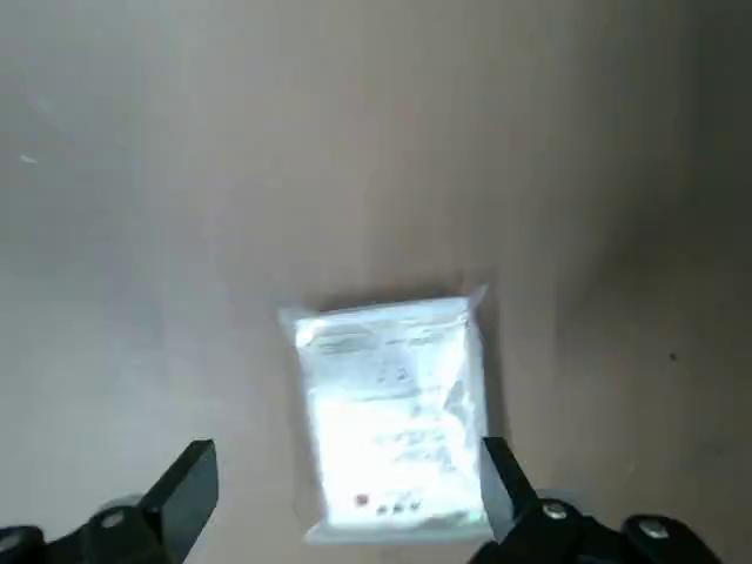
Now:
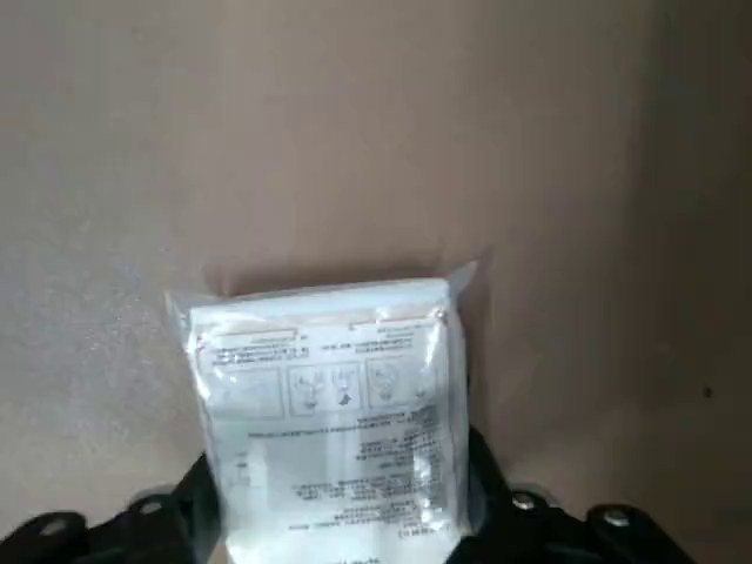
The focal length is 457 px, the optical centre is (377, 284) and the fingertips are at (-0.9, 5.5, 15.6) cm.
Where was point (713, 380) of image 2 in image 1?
[678, 347]
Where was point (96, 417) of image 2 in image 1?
[234, 406]
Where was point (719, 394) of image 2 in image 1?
[682, 358]
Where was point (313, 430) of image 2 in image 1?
[381, 396]
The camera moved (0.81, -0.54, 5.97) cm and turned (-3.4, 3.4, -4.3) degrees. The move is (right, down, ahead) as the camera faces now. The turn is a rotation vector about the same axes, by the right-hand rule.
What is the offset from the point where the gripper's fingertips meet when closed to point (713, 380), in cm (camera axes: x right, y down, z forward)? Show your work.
Same point in image 1: (678, 347)
Lens distortion: small
With the camera's turn undone = (678, 347) rotated by (3.4, -3.4, 4.3) degrees = (634, 338)
Parallax in x = 634 - 713 = -79 px
Pixels from centre = 634 - 377 = 257 px
Depth = (focal length × move right - pixels from centre × move ahead) / parallax = (457 × 0.81 - 257 × 5.97) / (-79) = (370.17 - 1534.29) / (-79) = -1164.12 / (-79) = 14.7 cm
Right of the camera ≈ 11.0 cm
Down from the camera ≈ 3.1 cm
Offset = (right, down, depth) - fingertips = (11.0, 3.1, 14.7) - (-0.9, 5.5, 15.6) = (11.9, -2.4, -0.9) cm
If I closed now, would that point be between the fingertips? no
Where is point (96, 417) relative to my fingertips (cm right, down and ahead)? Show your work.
Same point in image 1: (234, 406)
Lens distortion: small
With the camera's turn undone = (234, 406) rotated by (3.4, -3.4, 4.3) degrees = (198, 368)
Parallax in x = 198 - 96 = 102 px
Pixels from centre = 198 - 377 = -179 px
Depth = (focal length × move right - pixels from centre × move ahead) / parallax = (457 × 0.81 - (-179) × 5.97) / 102 = (370.17 - (-1068.63)) / 102 = 1438.8 / 102 = 14.1 cm
Right of the camera ≈ -8.8 cm
Down from the camera ≈ 4.2 cm
Offset = (right, down, depth) - fingertips = (-8.8, 4.2, 14.1) - (-0.9, 5.5, 15.6) = (-7.9, -1.3, -1.5) cm
If I closed now, would that point be between the fingertips? no
